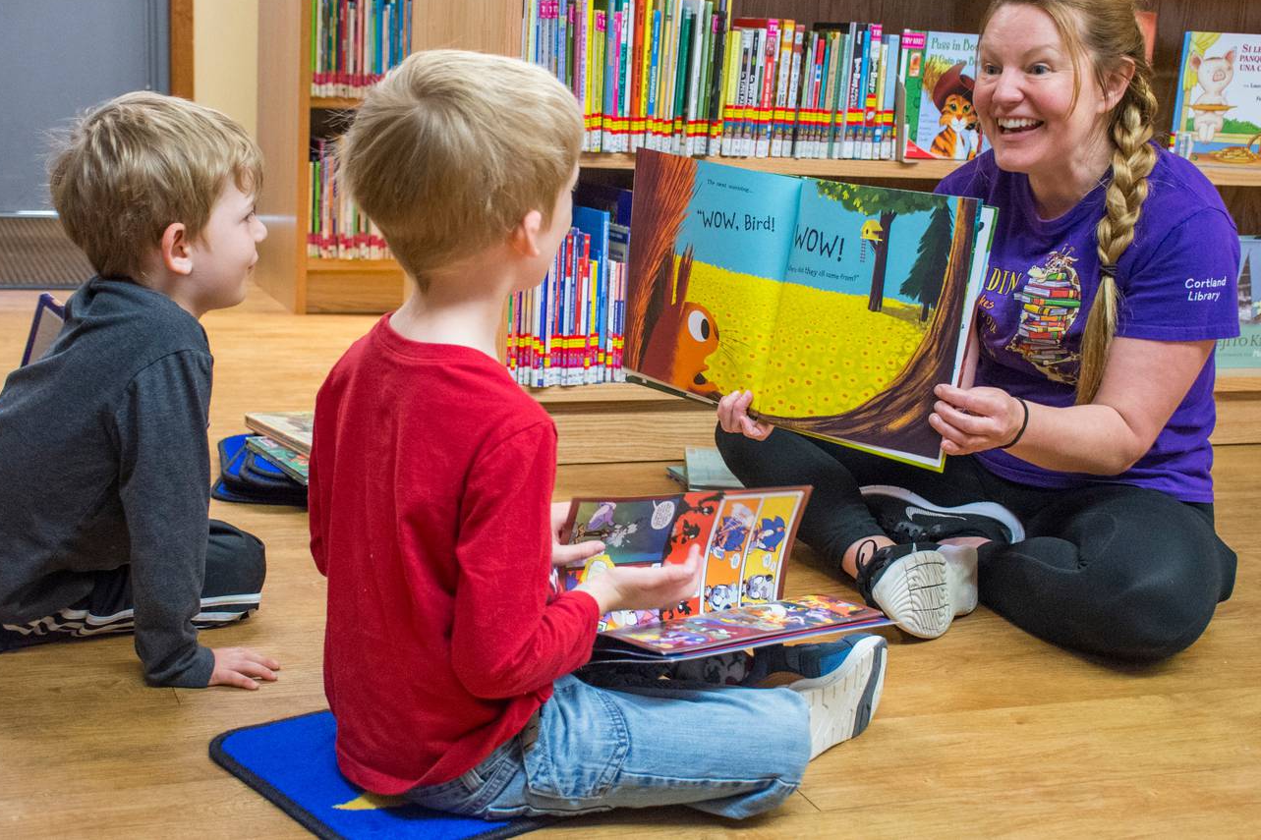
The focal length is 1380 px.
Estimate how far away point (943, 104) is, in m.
2.51
